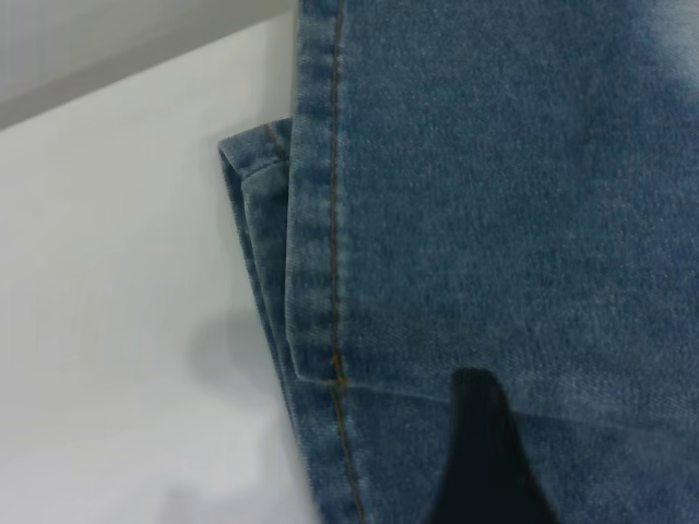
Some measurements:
### From where this photo was taken, how far away is pixel (197, 397)? Answer in cm. Just the number.
23.5

### From where this photo was taken, how far away is pixel (40, 23)? Answer in cm. Just the number.
27.9

### From where this photo was taken, how far away is pixel (157, 471)? Answer in cm. Just the number.
22.7

### From where this photo was taken, how far away is pixel (66, 325)? Answer in cm. Just the number.
23.9

